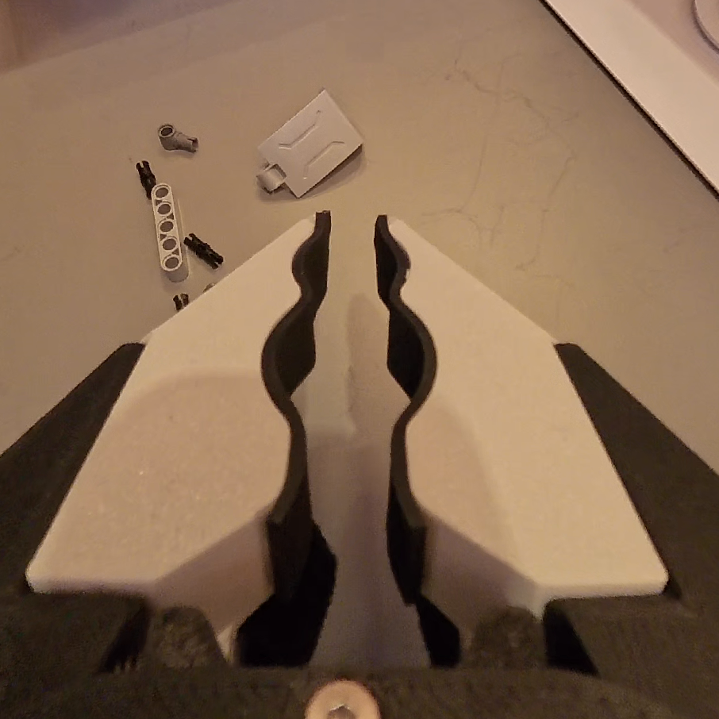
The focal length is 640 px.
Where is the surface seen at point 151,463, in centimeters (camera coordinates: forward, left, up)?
(7.7, 2.5, -1.2)

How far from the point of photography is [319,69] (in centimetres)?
26.1

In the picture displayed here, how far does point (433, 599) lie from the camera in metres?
0.08

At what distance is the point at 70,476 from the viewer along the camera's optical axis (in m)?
0.07

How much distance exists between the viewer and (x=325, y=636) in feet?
0.59

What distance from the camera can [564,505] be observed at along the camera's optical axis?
74mm

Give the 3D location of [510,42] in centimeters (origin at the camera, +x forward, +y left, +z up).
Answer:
(26.1, -6.5, 13.8)

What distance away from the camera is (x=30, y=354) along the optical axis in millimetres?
215

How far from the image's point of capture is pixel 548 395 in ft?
0.29

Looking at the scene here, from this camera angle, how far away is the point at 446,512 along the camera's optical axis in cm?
7.3

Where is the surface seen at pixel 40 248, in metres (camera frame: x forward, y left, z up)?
(0.232, 0.119, 0.043)

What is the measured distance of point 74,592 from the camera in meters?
0.07
